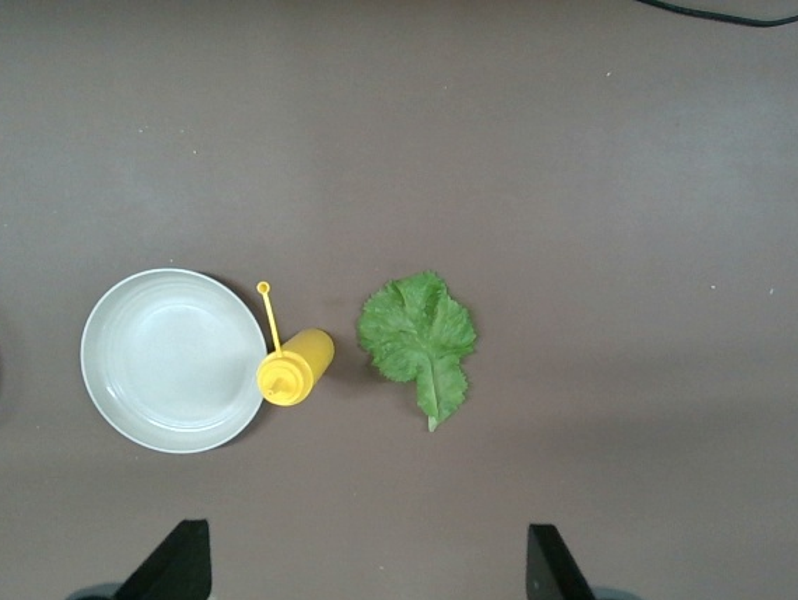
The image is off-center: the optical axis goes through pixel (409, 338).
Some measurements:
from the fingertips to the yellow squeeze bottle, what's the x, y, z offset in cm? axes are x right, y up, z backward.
(-8.6, 3.3, -27.4)
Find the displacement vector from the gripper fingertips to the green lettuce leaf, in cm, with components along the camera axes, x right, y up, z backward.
(1.8, 6.6, -40.3)
